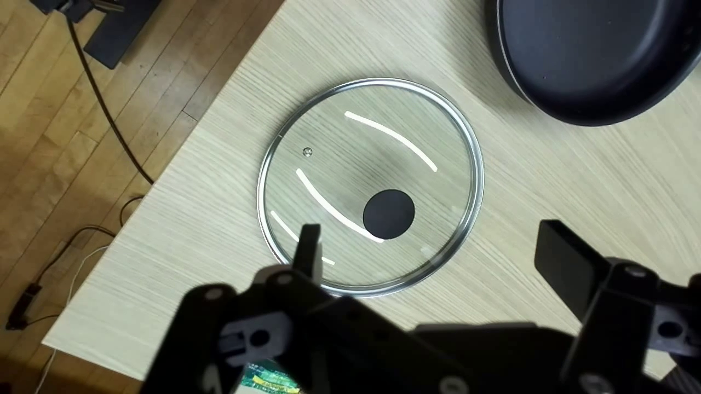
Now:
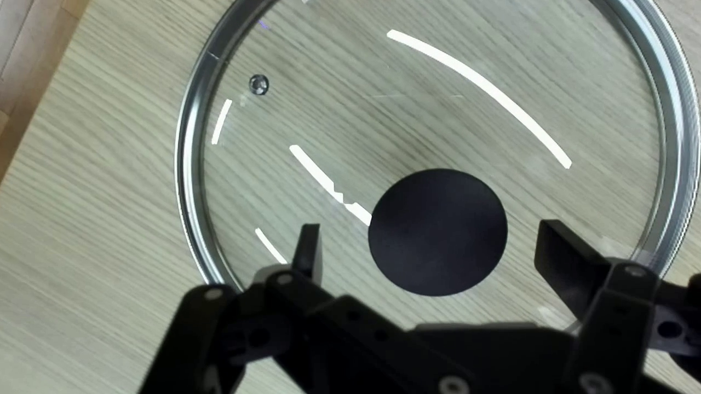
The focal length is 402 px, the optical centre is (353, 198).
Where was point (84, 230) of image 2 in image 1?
[191, 224]
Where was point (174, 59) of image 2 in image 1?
[254, 134]
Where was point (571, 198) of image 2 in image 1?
[437, 193]
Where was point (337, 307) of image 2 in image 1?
on the gripper
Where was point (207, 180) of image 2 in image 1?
[266, 194]
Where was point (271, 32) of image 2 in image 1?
[303, 121]
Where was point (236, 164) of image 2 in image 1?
[282, 185]
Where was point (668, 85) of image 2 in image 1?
[472, 145]
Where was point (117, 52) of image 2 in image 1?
[222, 131]
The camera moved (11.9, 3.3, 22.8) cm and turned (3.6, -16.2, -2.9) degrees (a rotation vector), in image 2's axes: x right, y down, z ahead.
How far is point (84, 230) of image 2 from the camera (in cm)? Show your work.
Same point in image 1: (191, 224)
Lens distortion: small
Corrected for the turn = (191, 224) rotated by (-3.6, 16.2, 2.9) degrees = (310, 242)
Parallax in x = 310 - 84 = 226 px
Pixels from centre = 310 - 353 = -43 px
Depth = (focal length * move right - pixels from centre * move ahead) / parallax = (402 * 11.9 - (-43) * 22.8) / 226 = (4783.8 - (-980.4)) / 226 = 5764.2 / 226 = 25.5 cm
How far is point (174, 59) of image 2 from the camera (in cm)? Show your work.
Same point in image 1: (254, 134)
Lens distortion: small
Corrected for the turn = (254, 134) rotated by (-3.6, 16.2, 2.9) degrees = (373, 159)
Parallax in x = 373 - 174 = 199 px
Pixels from centre = 373 - 353 = 20 px
Depth = (focal length * move right - pixels from centre * move ahead) / parallax = (402 * 11.9 - 20 * 22.8) / 199 = (4783.8 - 456) / 199 = 4327.8 / 199 = 21.7 cm
